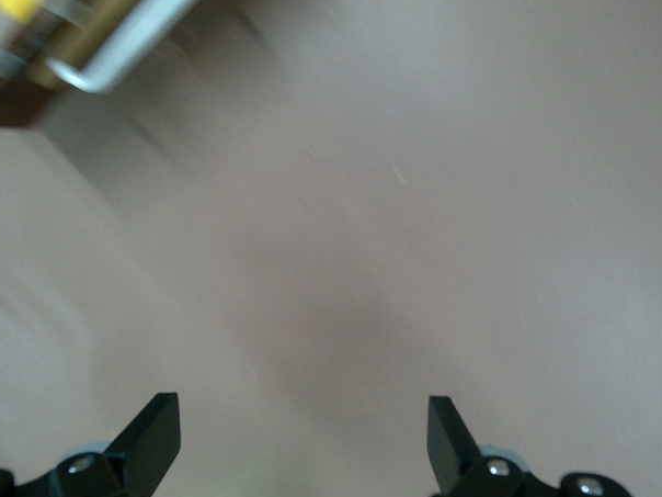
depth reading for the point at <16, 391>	588 mm
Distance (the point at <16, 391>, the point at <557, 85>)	780 mm
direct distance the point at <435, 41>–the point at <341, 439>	486 mm
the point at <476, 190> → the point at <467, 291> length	116 mm
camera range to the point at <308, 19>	444 mm
